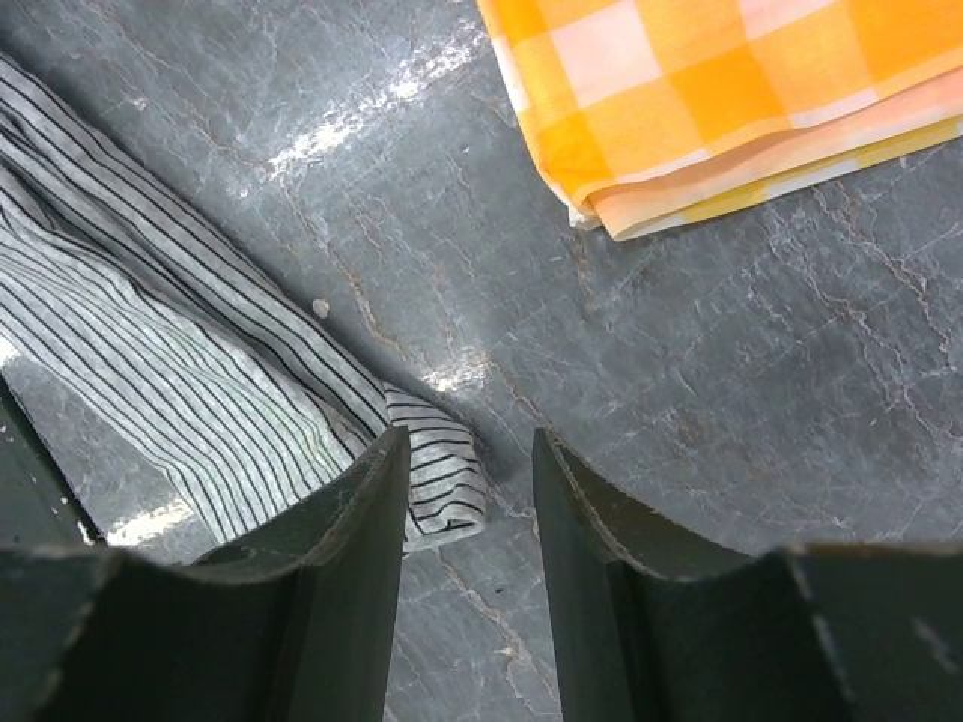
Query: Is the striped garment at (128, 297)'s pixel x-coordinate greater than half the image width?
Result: No.
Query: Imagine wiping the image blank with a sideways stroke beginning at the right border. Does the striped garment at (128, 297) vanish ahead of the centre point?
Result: No.
